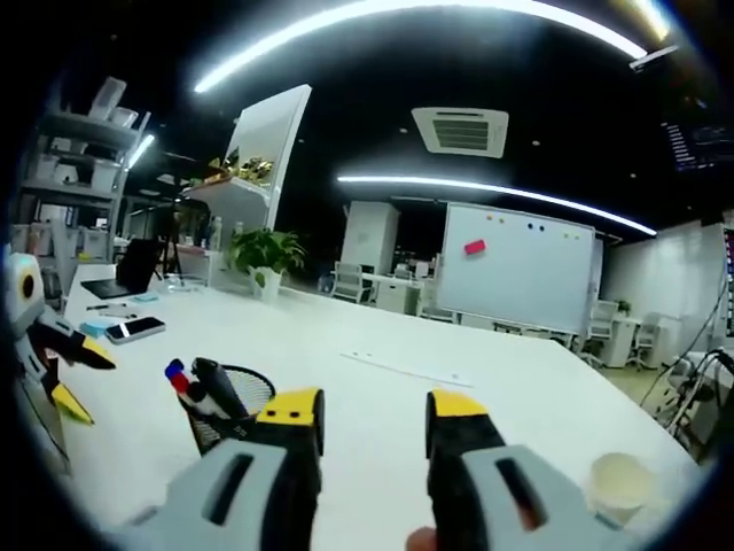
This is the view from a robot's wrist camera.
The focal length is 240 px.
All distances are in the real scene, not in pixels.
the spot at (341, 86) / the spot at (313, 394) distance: 106.5 inches
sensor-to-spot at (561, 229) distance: 39.7 inches
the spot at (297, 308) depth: 35.3 inches
